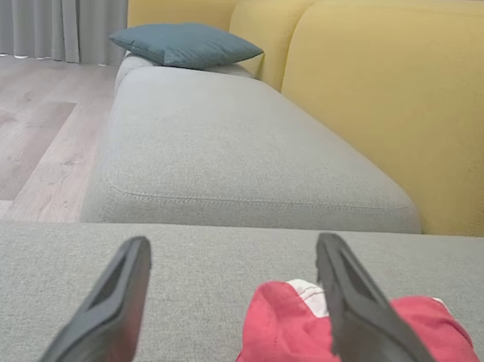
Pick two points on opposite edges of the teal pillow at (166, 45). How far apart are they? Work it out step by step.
Real size ≈ 57.2 cm
Opposite edges: (118, 45), (254, 45)
Apparent size = 254 - 118 = 136 px
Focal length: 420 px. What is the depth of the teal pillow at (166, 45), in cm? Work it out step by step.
Distance from the camera = focal length * real size / apparent size = 420 * 57.2 / 136 = 176.6 cm
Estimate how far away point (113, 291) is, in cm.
8.6
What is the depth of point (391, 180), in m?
0.799
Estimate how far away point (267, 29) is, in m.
1.824
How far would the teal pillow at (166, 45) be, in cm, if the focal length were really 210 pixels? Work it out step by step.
Distance from the camera = focal length * real size / apparent size = 210 * 57.2 / 136 = 88.3 cm
